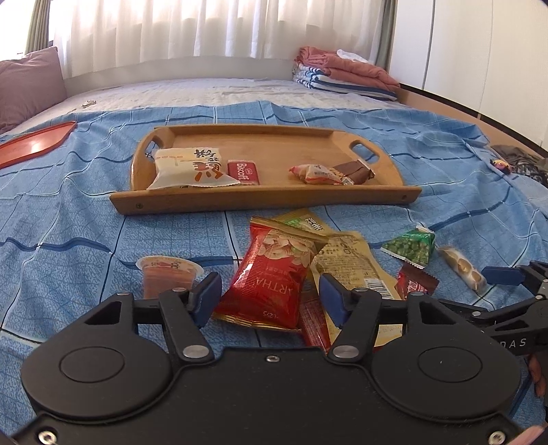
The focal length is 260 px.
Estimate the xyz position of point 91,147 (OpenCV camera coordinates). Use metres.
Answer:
(-0.344, -0.130, 0.382)

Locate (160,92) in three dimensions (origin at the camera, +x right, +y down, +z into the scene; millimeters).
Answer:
(-481, -523, 920)

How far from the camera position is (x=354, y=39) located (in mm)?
1444

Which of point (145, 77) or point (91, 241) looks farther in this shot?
point (145, 77)

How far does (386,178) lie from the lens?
0.343 metres

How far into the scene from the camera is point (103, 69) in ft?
3.675

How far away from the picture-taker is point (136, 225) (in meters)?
0.226

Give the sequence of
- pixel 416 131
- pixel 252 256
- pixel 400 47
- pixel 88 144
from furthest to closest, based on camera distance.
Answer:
pixel 400 47, pixel 416 131, pixel 88 144, pixel 252 256

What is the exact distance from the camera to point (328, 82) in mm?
1205

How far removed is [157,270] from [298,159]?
289 mm

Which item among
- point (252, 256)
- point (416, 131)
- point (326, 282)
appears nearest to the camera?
point (326, 282)

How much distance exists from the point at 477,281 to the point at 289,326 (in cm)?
19.5

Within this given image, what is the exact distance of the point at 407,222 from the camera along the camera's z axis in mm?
279

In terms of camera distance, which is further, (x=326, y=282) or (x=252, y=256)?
(x=252, y=256)

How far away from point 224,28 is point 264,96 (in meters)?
0.759

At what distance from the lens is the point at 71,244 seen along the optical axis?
175 millimetres

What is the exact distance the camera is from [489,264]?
0.729ft

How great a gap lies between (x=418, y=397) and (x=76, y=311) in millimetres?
200

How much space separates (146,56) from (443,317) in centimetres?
170.7

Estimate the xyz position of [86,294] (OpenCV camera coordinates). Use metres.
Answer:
(-0.139, 0.058, 0.146)

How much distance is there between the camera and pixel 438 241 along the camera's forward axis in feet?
0.827
